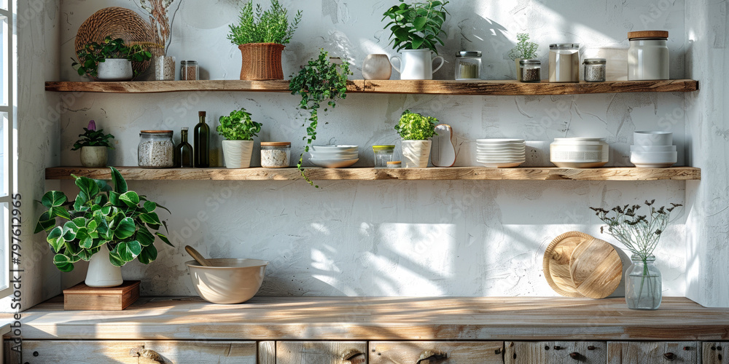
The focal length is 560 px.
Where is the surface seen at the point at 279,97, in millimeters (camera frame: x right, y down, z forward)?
(-409, -406, 2705)

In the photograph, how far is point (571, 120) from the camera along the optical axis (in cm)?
267

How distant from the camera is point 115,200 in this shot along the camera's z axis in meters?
2.37

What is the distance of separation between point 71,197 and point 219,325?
1.10m

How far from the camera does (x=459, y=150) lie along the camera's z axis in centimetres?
269

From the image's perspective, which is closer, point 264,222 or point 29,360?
point 29,360

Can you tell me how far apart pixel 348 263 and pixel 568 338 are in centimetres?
105

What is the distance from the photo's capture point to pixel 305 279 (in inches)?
107

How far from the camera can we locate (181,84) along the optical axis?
2502 millimetres

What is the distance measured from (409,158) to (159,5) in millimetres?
1365

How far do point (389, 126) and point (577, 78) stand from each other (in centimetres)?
87

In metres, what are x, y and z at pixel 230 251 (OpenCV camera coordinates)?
(-0.65, 0.34, 2.73)

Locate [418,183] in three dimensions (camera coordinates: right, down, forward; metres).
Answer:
(0.26, 0.01, 2.71)

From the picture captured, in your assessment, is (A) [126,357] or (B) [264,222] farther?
(B) [264,222]

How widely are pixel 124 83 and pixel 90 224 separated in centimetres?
66

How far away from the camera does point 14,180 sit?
2340mm

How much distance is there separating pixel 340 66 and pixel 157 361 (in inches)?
57.1

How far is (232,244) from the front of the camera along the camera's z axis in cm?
274

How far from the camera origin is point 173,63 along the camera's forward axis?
2.58m

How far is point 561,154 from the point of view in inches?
98.3
